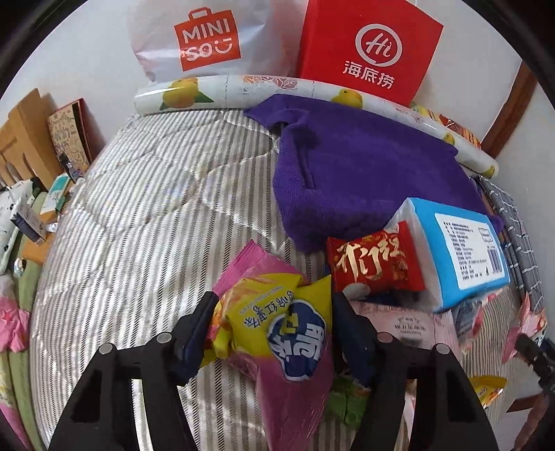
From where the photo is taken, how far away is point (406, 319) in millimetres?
99

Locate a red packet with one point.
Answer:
[375,263]

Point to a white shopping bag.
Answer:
(204, 37)

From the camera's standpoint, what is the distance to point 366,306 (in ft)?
0.389

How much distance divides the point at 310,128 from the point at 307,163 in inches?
3.25

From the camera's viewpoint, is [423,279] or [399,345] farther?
[423,279]

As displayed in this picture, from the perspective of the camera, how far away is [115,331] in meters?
0.114

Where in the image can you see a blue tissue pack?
(461, 253)

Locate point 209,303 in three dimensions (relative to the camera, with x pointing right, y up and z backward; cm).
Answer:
(-3.1, -3.0, -9.7)

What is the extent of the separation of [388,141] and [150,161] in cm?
34.7

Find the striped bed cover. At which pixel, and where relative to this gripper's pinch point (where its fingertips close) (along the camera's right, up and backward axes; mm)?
(138,208), offset (-128, 65, -40)

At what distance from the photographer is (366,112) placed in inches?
10.51

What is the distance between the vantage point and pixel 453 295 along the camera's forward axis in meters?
0.101

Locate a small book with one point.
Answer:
(67, 134)

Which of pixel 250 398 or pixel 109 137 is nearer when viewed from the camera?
pixel 250 398

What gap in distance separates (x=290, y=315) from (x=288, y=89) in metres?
0.290

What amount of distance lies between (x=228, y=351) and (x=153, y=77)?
386 mm

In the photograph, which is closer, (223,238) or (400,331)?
(400,331)

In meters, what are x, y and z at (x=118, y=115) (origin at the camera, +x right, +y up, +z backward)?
(-0.416, 0.335, -0.382)

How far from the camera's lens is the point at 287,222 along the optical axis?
159 mm

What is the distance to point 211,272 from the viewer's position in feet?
0.494

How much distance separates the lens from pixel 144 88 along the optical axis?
0.218 metres

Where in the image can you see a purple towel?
(364, 173)
